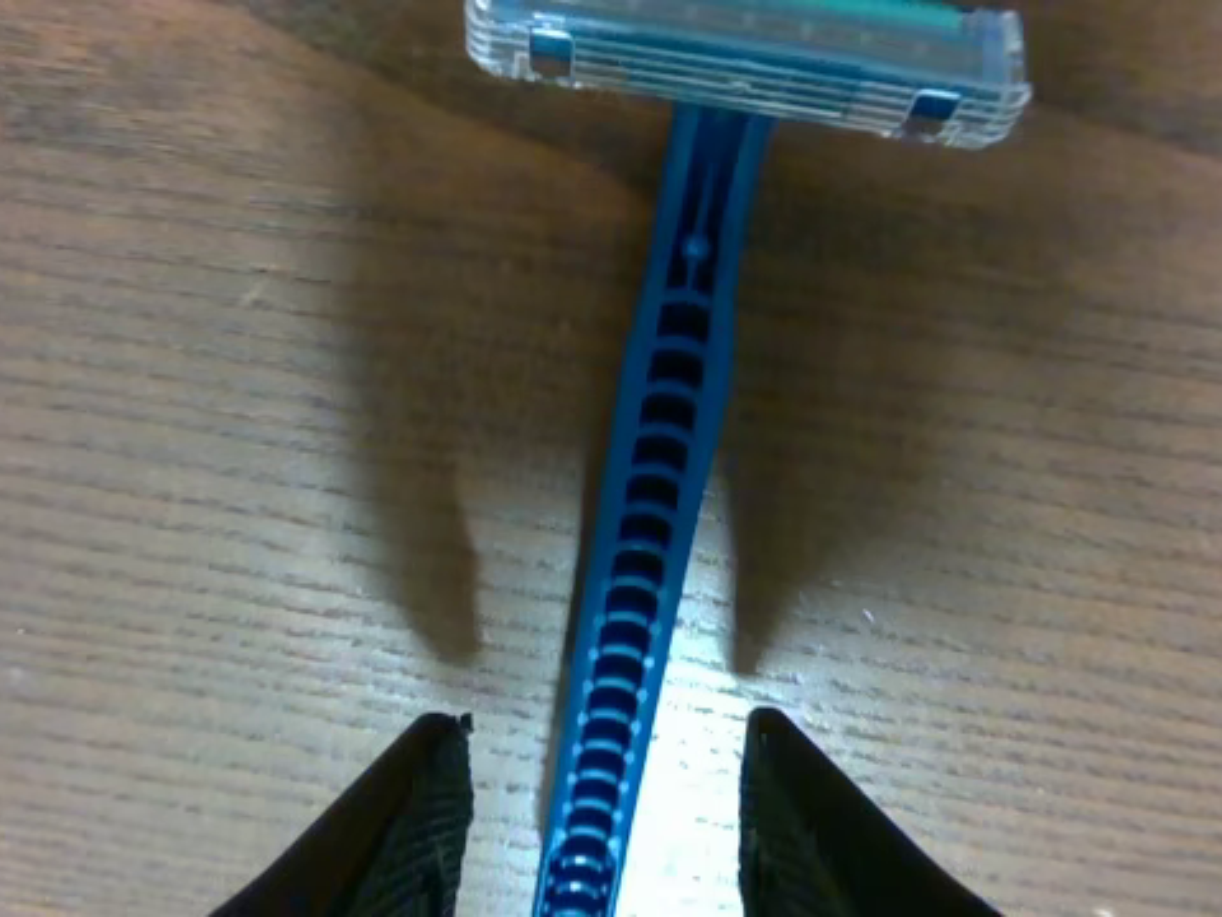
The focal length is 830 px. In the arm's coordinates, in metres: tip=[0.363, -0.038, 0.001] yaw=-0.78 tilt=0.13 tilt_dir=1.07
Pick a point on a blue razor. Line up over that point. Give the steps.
Blue razor: pixel (650, 510)
Going straight down, the gripper lands at: (575, 736)
Error right in the picture ≈ 0.008 m
Error up in the picture ≈ 0.029 m
Picture right, in the arm's axes = (cos(yaw), sin(yaw)) = (cos(-0.78), sin(-0.78)) = (0.711, -0.703)
Picture up, in the arm's axes = (-sin(yaw), cos(yaw)) = (0.703, 0.711)
Move = error right × picture right + error up × picture up = 0.008 × (0.711, -0.703) + 0.029 × (0.703, 0.711) = (0.026, 0.015) m
Target = tip + move = (0.363, -0.038) + (0.026, 0.015) = (0.389, -0.023) m
Distance to move = √(0.026² + 0.015²) = 0.030 m
Lined up already (within 0.02 m)? 0.030 ≥ 0.02, so no
